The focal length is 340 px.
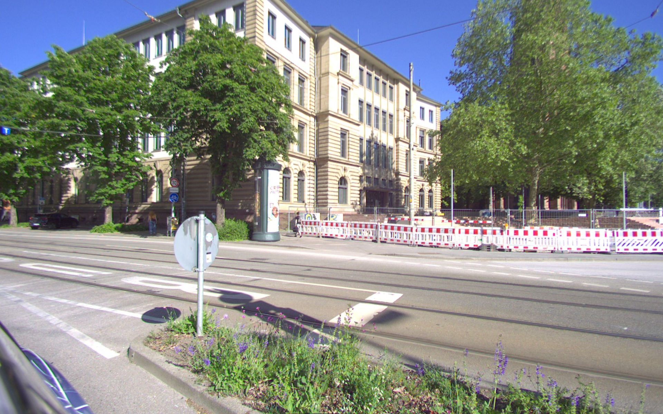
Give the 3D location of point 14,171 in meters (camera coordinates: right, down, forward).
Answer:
(-31.59, -3.39, 34.90)

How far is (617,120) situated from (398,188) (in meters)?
23.8

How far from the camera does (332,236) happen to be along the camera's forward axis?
71.6 feet

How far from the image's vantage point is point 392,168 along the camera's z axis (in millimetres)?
45338

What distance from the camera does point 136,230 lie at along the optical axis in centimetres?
2774

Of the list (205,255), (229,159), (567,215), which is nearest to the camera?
(205,255)

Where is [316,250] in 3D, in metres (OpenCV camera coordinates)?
(-0.44, 2.02, 15.86)

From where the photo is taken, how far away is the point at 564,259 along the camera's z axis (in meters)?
12.8

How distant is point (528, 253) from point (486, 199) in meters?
64.9

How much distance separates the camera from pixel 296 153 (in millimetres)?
32277

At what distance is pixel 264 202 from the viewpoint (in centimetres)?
1926

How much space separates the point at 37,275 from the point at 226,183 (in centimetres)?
1232

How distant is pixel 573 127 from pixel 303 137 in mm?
22630

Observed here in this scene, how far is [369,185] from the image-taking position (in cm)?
4100

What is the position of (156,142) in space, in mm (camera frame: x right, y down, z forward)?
(-16558, -6002, 33525)

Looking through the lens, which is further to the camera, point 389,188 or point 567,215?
point 567,215

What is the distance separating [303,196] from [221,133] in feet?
47.5

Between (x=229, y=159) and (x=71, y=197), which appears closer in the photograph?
(x=229, y=159)

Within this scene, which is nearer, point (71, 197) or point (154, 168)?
point (154, 168)

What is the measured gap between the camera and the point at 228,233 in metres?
19.8

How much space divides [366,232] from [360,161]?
16.6m

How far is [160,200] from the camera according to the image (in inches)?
1294

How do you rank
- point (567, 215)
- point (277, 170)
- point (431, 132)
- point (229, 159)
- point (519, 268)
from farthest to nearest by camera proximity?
1. point (567, 215)
2. point (431, 132)
3. point (229, 159)
4. point (277, 170)
5. point (519, 268)
